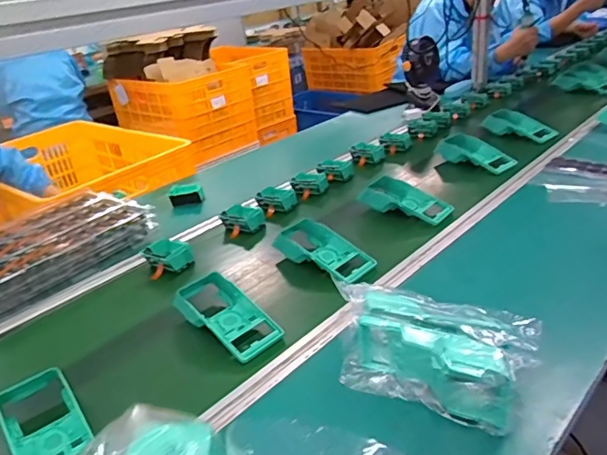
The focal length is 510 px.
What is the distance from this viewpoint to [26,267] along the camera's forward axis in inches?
34.77

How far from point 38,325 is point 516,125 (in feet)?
4.205

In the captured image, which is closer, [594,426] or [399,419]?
[399,419]

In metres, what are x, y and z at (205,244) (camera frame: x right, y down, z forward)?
(-0.201, 0.034, 1.044)

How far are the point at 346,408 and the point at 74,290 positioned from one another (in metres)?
0.564

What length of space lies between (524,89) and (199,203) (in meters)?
1.367

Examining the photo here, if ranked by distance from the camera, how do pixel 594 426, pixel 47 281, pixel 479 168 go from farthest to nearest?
1. pixel 594 426
2. pixel 479 168
3. pixel 47 281

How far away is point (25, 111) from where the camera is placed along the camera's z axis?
8.112ft

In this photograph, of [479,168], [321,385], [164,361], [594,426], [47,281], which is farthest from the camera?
[594,426]

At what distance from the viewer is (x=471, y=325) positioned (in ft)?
1.986

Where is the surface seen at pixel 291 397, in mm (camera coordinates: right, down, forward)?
(-15, 208, 624)

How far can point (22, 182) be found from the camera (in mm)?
1403

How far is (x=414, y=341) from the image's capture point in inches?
23.50

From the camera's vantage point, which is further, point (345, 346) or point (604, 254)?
point (604, 254)

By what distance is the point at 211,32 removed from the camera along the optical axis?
2680 mm

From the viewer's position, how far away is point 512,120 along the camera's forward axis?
4.825 ft

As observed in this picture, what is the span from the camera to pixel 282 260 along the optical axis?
955mm

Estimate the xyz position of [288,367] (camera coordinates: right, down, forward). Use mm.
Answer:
(-21, 187, 682)

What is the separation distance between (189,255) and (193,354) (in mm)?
264

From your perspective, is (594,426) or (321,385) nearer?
(321,385)

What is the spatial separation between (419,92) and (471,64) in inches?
13.91

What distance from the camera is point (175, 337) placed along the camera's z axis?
76.1 centimetres

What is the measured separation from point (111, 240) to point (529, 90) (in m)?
1.625
